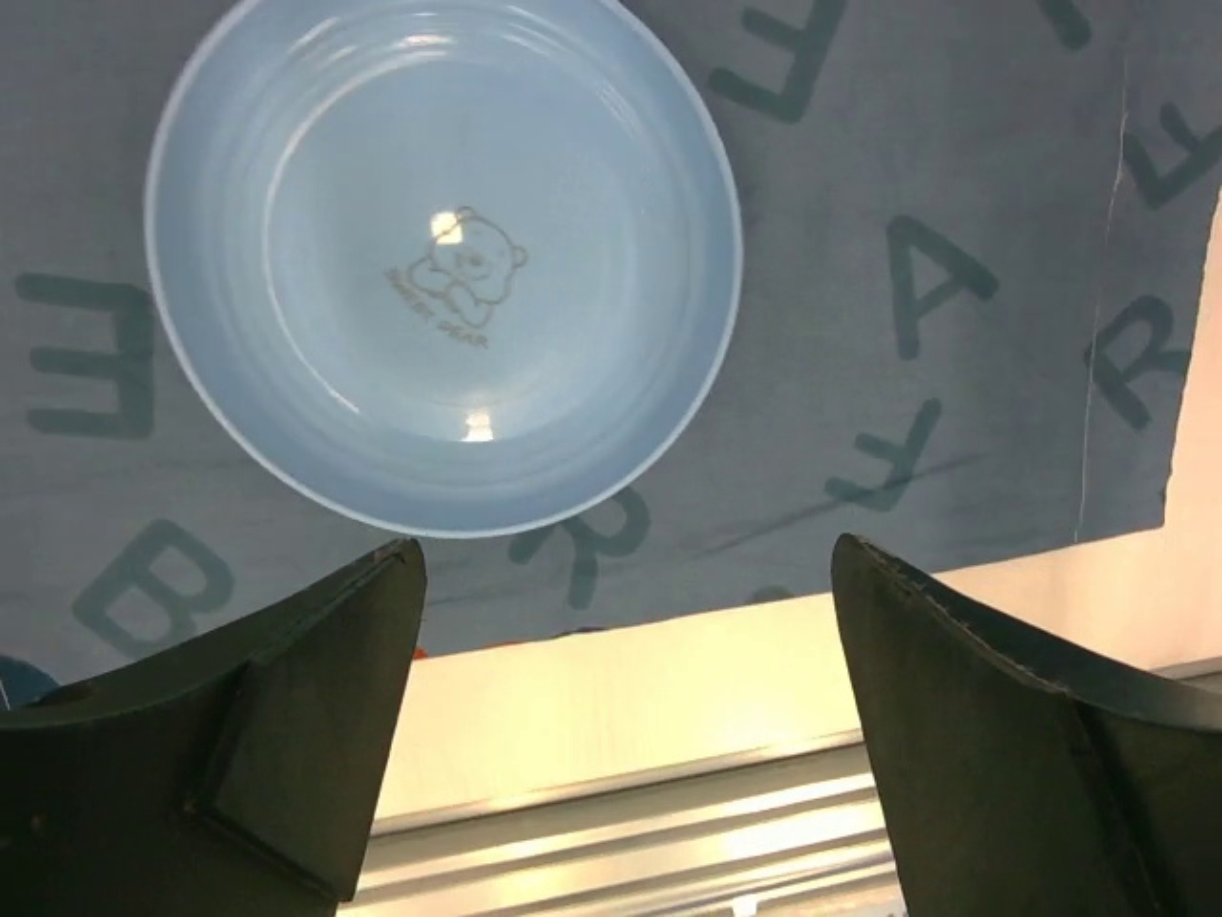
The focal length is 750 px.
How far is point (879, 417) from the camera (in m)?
0.33
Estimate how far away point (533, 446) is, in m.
0.30
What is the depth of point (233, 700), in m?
0.08
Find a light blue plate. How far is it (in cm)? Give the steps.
Pixel: (443, 234)
Edge pixels: (151, 268), (739, 268)
Span in pixels = 739 - 151 = 588 px
Actual span ≈ 19.8 cm
Distance from the camera = focal length × actual span / span in pixels = 750 × 19.8 / 588 = 25.3 cm
